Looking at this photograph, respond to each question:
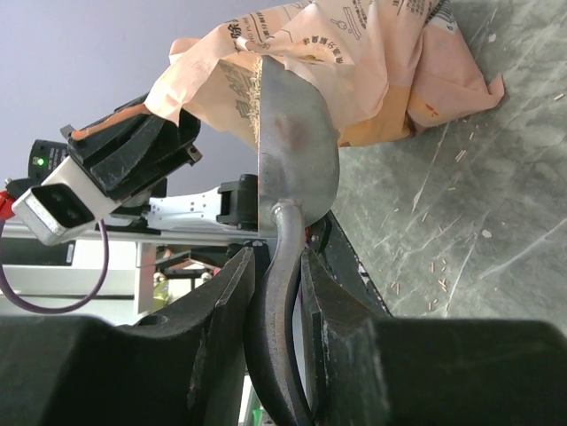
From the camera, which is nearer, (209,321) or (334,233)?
(209,321)

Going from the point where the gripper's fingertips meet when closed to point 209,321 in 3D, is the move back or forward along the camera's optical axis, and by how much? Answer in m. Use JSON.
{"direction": "back", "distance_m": 0.077}

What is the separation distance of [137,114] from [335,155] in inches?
7.74

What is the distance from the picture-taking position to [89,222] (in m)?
0.299

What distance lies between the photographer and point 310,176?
163mm

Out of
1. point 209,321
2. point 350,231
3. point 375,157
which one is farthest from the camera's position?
point 350,231

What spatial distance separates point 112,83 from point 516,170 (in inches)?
29.15

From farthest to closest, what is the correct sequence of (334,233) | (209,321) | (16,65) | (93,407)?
(16,65), (334,233), (209,321), (93,407)

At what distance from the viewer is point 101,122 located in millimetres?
289

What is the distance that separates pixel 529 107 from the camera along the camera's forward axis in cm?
21.9

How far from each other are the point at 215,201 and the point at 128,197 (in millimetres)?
265

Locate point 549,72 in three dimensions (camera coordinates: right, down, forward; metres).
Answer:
(0.157, -0.084, 0.208)

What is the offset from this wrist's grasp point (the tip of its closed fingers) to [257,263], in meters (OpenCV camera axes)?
(-0.076, 0.109, 0.714)

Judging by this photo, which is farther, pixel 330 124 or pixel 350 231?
pixel 350 231

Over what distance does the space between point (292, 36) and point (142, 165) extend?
17.1 cm

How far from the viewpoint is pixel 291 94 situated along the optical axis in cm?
17.1

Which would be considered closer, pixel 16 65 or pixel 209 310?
pixel 209 310

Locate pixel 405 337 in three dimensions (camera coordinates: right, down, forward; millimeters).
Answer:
(11, 12, 32)

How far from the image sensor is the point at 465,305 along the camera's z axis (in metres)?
0.259

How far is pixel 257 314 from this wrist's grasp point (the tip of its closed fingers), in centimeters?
3.8

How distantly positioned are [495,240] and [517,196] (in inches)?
1.30

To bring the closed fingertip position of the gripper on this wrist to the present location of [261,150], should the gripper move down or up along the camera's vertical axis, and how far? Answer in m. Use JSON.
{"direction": "up", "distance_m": 0.045}

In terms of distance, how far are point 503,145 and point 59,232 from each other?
33.6cm

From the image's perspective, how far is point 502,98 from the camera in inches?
9.44

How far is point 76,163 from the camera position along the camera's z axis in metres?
0.295

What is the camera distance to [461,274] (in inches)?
10.43

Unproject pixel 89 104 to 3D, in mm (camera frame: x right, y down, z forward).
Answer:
(-416, -222, 717)
